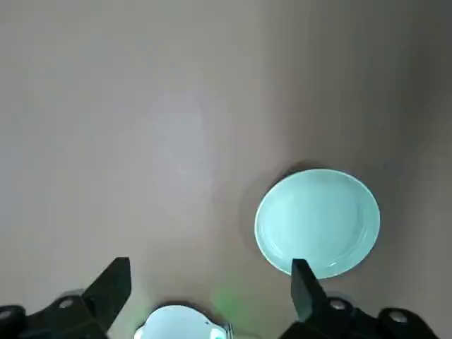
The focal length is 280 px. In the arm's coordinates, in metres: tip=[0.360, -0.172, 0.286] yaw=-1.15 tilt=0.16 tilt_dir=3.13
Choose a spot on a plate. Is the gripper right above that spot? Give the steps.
Plate: at (318, 217)
Where the gripper would land: (237, 156)
Error right in the picture ≈ 0.133 m
Error up in the picture ≈ -0.099 m
Picture right, in the arm's axes = (cos(yaw), sin(yaw)) = (cos(-1.15), sin(-1.15)) = (0.408, -0.913)
Picture up, in the arm's axes = (-sin(yaw), cos(yaw)) = (0.913, 0.408)
Move = error right × picture right + error up × picture up = 0.133 × (0.408, -0.913) + (-0.099) × (0.913, 0.408) = (-0.036, -0.162) m
Target = tip + move = (0.360, -0.172) + (-0.036, -0.162) = (0.324, -0.334) m
Distance to move = √((-0.036)² + (-0.162)²) = 0.166 m
Lined up (within 0.02 m)? 0.166 ≥ 0.02, so no
